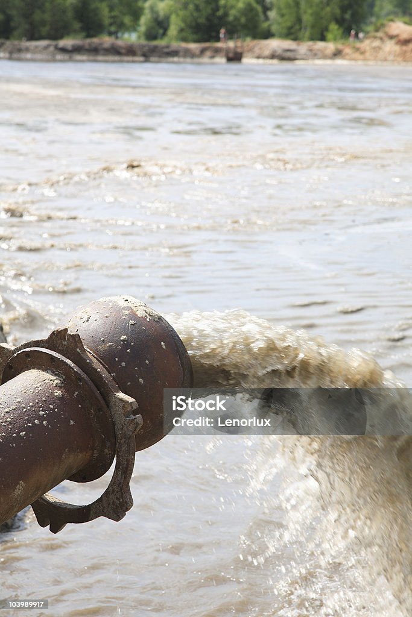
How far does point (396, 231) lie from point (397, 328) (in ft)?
7.16

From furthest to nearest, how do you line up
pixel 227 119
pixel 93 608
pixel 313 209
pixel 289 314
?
1. pixel 227 119
2. pixel 313 209
3. pixel 289 314
4. pixel 93 608

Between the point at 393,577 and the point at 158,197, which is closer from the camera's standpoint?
the point at 393,577

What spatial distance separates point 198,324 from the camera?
274cm

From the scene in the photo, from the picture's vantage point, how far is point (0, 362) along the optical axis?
2086mm

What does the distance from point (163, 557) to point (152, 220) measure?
4.56 meters

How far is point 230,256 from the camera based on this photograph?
580 cm

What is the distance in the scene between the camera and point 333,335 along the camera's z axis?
14.2ft

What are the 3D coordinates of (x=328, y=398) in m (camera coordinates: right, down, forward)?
(0.42, 0.31, 2.55)

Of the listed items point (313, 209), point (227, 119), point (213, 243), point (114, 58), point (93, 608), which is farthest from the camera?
point (114, 58)

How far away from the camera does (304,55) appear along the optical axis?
64250 millimetres

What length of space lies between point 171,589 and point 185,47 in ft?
235

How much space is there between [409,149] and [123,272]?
22.7ft

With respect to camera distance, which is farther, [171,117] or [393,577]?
[171,117]

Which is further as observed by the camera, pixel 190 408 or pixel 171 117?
pixel 171 117

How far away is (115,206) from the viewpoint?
7445 mm

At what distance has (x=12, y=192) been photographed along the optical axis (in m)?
7.98

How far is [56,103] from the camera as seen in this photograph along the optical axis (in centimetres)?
1819

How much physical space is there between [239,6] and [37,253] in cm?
7973

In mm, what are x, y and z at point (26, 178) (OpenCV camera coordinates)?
(-2114, -1536, 8727)

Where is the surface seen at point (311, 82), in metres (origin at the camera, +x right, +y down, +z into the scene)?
(4.34, -9.29, 30.50)

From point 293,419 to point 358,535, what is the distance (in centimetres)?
49

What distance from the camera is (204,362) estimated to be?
2.48 meters
